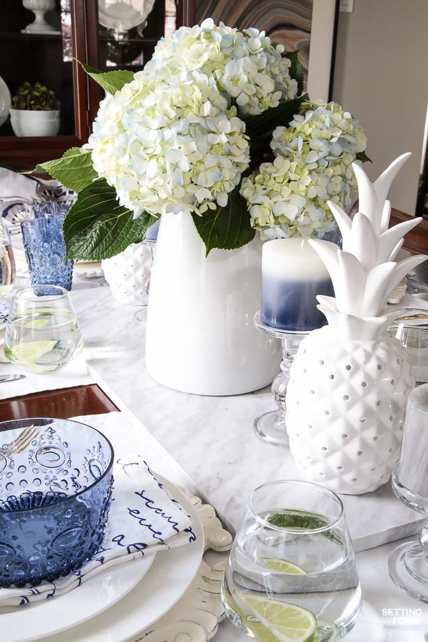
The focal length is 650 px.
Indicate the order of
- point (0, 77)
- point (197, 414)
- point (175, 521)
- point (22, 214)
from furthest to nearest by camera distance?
1. point (0, 77)
2. point (22, 214)
3. point (197, 414)
4. point (175, 521)

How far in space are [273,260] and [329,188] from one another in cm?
13

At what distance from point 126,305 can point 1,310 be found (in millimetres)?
227

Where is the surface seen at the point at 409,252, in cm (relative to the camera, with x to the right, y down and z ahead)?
(51, -18, 169)

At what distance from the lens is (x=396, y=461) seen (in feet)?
2.08

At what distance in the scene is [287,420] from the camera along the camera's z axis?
0.66 metres

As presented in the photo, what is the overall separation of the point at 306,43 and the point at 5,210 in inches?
91.6

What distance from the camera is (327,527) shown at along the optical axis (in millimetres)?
431

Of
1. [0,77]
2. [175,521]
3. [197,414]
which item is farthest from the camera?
[0,77]

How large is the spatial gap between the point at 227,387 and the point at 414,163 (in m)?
3.60

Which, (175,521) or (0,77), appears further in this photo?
(0,77)

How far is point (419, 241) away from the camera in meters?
1.63

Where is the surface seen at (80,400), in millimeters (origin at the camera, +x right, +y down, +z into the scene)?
(-180, 107, 874)

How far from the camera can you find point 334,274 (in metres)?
0.62

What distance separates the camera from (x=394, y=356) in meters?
0.62

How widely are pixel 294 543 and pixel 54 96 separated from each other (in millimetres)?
2670

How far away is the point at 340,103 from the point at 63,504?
3721mm

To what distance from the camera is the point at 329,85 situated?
365 cm

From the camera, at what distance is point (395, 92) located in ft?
12.6

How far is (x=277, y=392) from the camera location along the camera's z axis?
2.50ft

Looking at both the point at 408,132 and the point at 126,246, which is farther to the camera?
the point at 408,132

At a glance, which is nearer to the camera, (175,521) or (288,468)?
(175,521)

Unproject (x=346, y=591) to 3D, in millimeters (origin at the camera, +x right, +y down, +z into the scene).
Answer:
(92, 188, 449)
